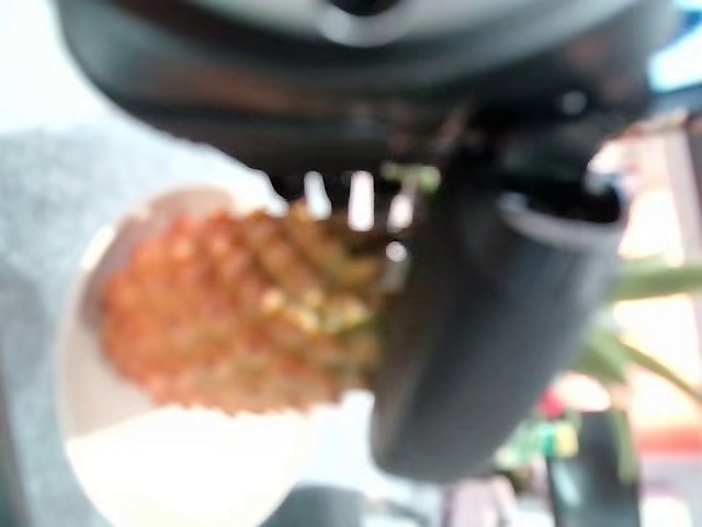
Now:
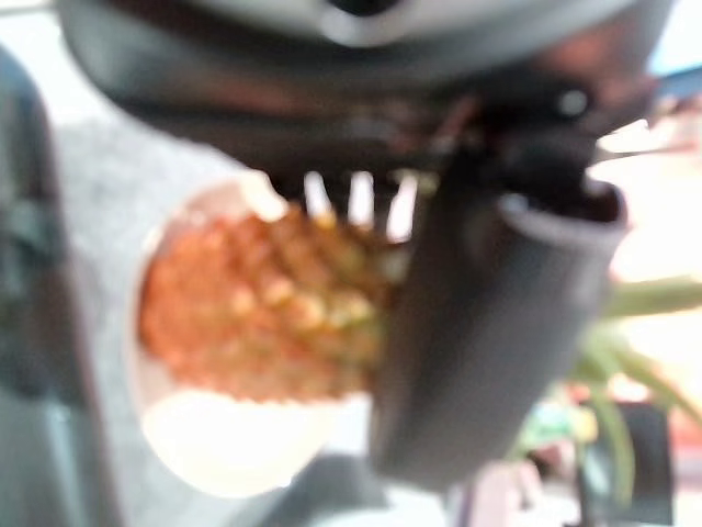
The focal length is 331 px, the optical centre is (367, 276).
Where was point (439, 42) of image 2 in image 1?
on the gripper
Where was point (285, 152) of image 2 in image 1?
on the gripper
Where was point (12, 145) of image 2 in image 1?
out of view
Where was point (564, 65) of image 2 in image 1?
on the gripper
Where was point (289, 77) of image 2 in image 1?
on the gripper
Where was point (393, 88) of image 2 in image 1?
on the gripper
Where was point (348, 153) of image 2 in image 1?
on the gripper
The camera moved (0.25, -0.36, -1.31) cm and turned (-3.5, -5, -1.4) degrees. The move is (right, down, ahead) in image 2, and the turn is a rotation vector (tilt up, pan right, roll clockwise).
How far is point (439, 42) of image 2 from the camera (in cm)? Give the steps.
In image 1: it moves with the camera, so can't triangulate
Depth by eye ≈ 4.3 cm
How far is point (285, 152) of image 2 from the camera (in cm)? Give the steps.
In image 1: it moves with the camera, so can't triangulate
Depth by eye ≈ 6.6 cm
